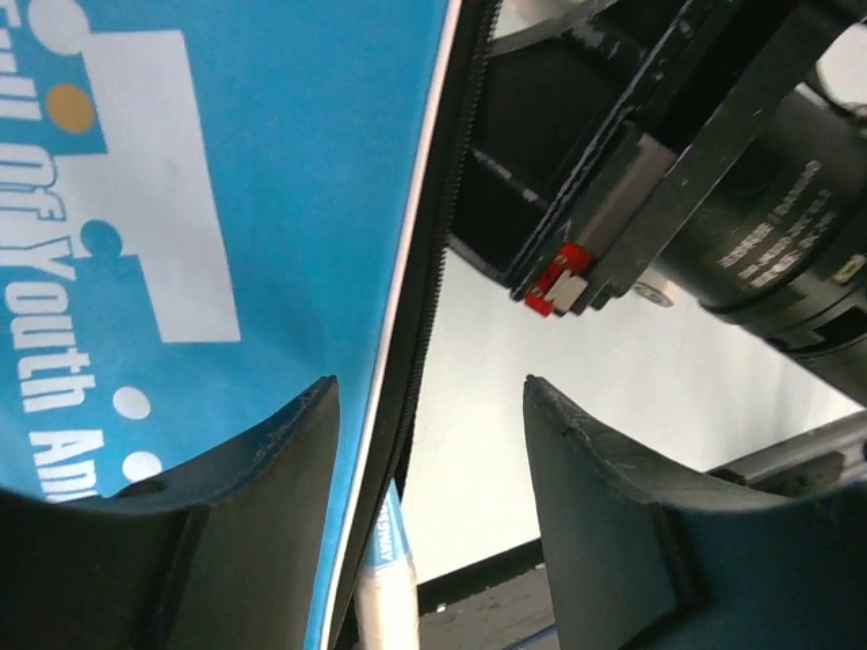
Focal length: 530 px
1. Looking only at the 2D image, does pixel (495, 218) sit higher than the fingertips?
Yes.
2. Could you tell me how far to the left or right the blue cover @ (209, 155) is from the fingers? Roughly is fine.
Left: 6 centimetres.
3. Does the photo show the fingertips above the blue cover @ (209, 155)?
No.
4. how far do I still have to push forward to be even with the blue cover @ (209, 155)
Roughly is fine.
4 centimetres.
